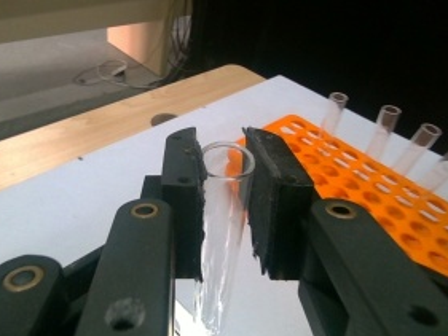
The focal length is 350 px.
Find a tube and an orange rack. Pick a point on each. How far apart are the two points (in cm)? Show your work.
Tube: at (429, 132), depth ≈ 29.9 cm
Orange rack: at (440, 236), depth ≈ 29.4 cm
Offset in the image plane ≈ 8.9 cm
Depth offset = 29.9 - 29.4 = 0.5 cm
Total distance = sqrt(offset in the image plane^2 + depth offset^2) = sqrt(8.9^2 + 0.5^2) = 8.9 cm
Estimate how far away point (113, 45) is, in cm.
224.9
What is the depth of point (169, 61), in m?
1.915
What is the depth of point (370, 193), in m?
0.327
